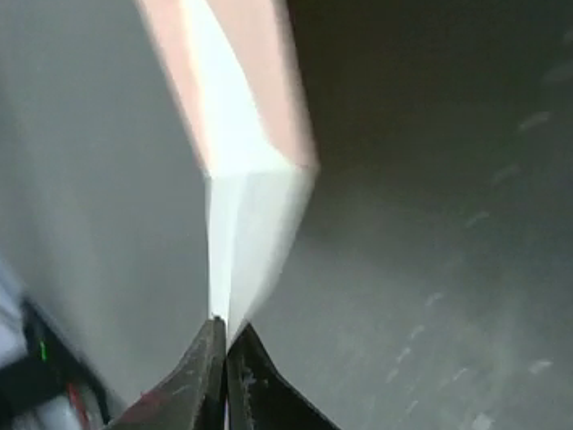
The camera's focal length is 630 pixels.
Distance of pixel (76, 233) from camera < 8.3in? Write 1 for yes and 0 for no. 0
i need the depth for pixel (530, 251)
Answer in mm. 142mm
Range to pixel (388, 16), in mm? 149mm
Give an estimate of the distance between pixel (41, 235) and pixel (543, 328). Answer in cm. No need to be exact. 44cm
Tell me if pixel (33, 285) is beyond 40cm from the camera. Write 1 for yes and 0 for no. 1
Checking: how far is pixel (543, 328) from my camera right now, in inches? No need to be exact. 6in
